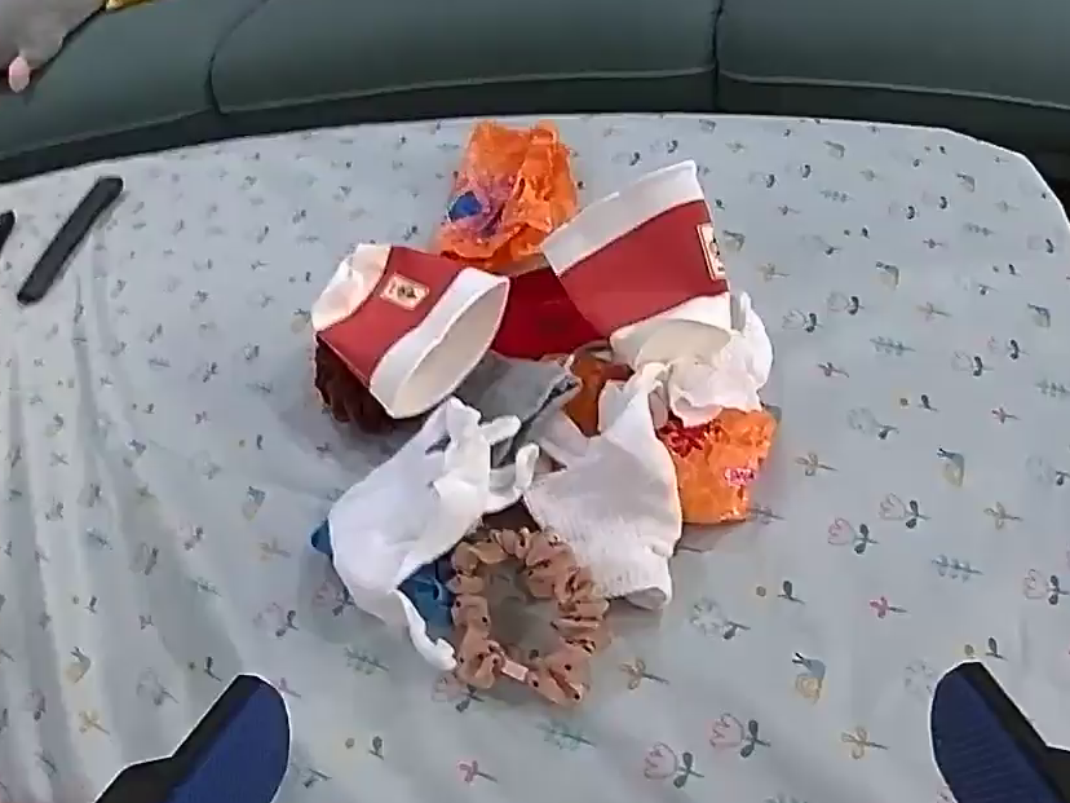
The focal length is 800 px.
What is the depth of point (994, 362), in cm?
39.9
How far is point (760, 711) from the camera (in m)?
0.304
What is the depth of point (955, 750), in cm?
10.1
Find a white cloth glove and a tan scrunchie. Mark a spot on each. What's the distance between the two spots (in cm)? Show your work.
White cloth glove: pixel (389, 526), depth ~ 33.0 cm
Tan scrunchie: pixel (553, 579), depth ~ 31.1 cm
Gap across the image ~ 7.4 cm
Depth gap = 33.0 - 31.1 = 1.9 cm
Straight-line distance = sqrt(gap across the image**2 + depth gap**2) = sqrt(7.4**2 + 1.9**2) = 7.6 cm
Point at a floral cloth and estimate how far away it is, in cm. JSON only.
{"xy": [73, 508], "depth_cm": 39.5}
